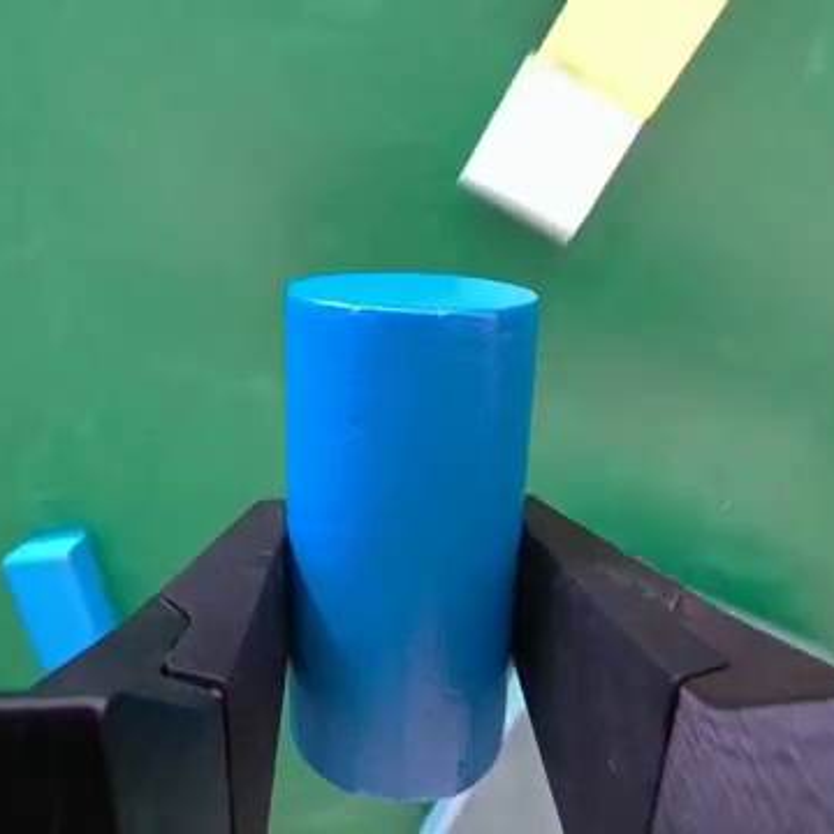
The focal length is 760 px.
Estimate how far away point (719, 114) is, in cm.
18.5
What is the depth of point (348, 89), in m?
0.198
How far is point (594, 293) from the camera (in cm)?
20.3
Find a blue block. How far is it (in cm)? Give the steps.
Location: (49, 566)
Opposite edges: (22, 613), (99, 581)
Size in the image = √((99 - 22)² + (613 - 581)²) = 83 px
Actual size ≈ 2.7 cm
Distance from the camera = focal length × actual size / size in the image = 760 × 2.7 / 83 = 24.7 cm
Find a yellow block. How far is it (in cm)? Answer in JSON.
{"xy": [619, 42], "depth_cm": 17.0}
